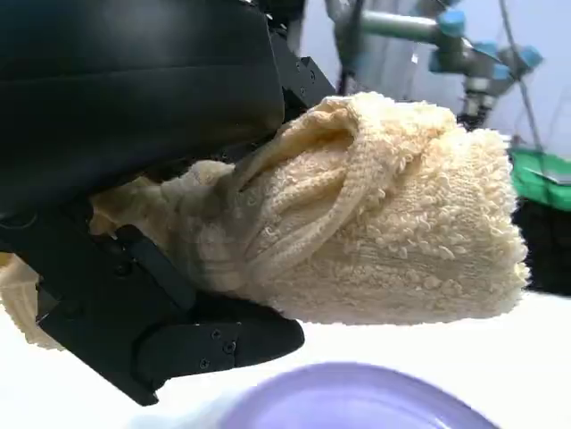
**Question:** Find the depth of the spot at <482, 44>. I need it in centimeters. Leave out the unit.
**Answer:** 101.1

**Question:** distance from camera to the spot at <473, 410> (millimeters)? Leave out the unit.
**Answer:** 236

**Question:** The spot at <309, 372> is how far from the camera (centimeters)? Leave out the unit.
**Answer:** 24.9

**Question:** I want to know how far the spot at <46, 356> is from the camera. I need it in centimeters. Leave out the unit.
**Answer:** 27.1

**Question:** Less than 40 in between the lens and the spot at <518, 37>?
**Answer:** no

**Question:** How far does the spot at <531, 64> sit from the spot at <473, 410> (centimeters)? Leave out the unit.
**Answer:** 127.1

